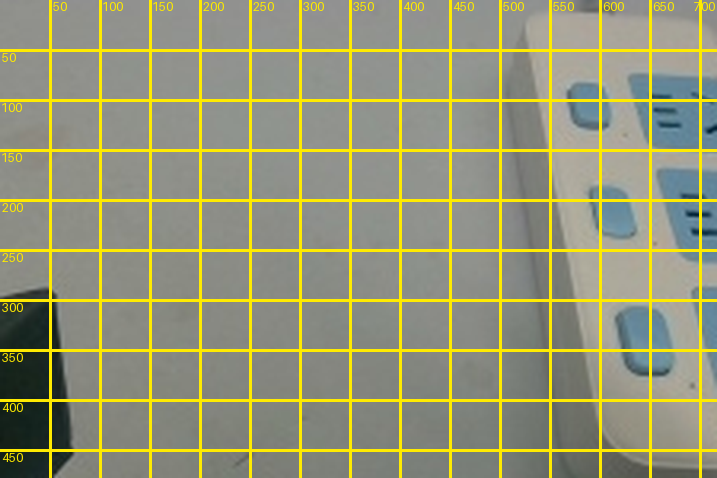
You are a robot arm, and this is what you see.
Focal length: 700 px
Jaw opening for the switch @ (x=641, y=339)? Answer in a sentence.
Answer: It's about 1.3 centimetres across.
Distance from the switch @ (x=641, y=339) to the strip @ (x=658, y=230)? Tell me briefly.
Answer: About 3.8 centimetres.
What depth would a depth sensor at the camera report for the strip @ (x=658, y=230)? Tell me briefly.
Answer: Estimated at 19.5 centimetres.
